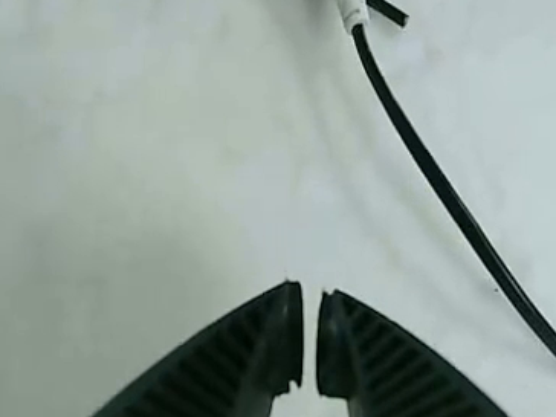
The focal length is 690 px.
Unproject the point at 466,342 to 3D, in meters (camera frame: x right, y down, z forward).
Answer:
(0.057, 0.041, 0.204)

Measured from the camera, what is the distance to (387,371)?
110 millimetres

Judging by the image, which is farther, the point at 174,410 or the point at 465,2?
the point at 465,2

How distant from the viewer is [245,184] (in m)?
0.227

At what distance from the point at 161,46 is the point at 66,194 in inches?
2.49

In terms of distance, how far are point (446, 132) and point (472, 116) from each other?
0.012 m

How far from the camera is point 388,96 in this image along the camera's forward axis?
22.9cm

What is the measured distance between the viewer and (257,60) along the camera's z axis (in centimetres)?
24.7

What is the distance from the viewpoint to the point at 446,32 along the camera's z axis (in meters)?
0.254

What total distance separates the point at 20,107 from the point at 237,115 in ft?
0.230

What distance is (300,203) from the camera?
0.223 metres

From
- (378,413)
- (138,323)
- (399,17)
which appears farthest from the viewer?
(399,17)

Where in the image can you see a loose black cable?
(460, 208)

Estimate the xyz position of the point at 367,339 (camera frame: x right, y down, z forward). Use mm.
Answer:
(16, 23, 120)

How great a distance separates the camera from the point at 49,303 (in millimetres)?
209

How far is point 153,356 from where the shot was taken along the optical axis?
20.3 centimetres

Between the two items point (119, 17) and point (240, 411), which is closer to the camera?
point (240, 411)

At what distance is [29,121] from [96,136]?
0.073ft
